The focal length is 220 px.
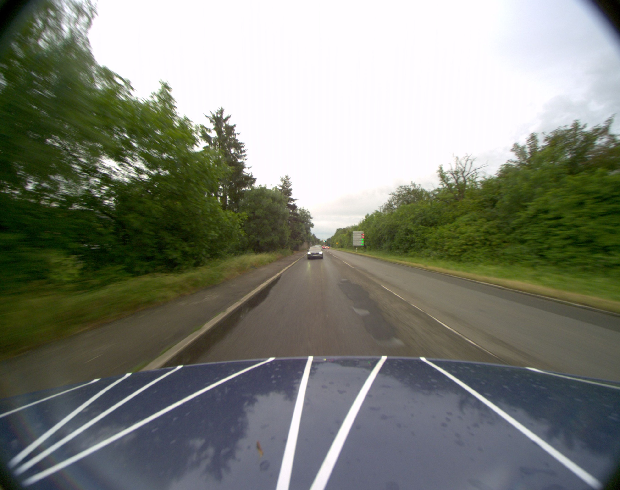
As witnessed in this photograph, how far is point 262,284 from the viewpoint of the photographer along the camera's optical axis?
30.7ft

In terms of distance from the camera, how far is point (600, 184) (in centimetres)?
1035

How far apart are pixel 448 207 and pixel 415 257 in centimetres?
571

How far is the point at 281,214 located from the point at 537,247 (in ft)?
59.5

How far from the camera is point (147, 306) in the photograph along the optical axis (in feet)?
16.5

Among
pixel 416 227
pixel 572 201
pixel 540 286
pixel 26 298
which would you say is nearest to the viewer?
pixel 26 298

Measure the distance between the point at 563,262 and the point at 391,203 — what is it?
2550 centimetres

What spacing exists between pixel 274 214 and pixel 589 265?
20.0 meters

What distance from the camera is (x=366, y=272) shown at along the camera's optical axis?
38.6ft

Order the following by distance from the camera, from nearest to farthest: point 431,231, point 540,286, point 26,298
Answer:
point 26,298
point 540,286
point 431,231

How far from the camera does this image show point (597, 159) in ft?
44.2

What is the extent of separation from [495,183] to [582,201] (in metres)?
12.6

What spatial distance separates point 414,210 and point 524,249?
13770 mm

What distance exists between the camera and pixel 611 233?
361 inches

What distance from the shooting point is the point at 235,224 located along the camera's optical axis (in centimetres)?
1105

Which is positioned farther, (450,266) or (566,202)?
(450,266)

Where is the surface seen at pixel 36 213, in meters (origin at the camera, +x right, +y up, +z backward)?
(-9.04, 1.12, -7.15)

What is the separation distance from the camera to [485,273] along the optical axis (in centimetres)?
1162

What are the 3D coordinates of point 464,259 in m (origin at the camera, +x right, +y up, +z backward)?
(10.71, -0.82, -15.18)

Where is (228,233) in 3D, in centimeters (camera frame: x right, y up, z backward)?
(-436, 75, -1146)

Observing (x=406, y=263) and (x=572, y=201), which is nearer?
(x=572, y=201)

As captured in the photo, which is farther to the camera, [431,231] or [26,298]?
[431,231]

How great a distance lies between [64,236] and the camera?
22.4ft
